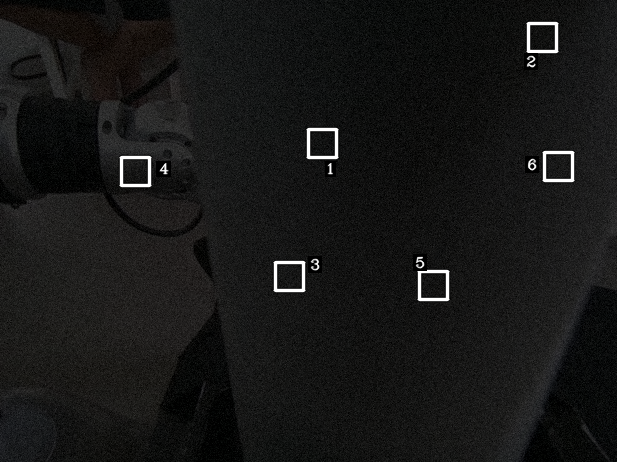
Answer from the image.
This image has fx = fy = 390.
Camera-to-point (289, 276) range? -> About 5cm.
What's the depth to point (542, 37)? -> Approximately 4cm.
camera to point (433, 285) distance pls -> About 5cm from the camera.
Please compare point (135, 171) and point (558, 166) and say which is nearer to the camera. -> Point (558, 166), it seems.
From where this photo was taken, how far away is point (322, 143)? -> It's 5cm away.
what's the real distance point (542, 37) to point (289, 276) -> Straight line: 4cm.
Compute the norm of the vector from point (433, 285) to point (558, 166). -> 2cm or so.
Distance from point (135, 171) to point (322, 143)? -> 23cm
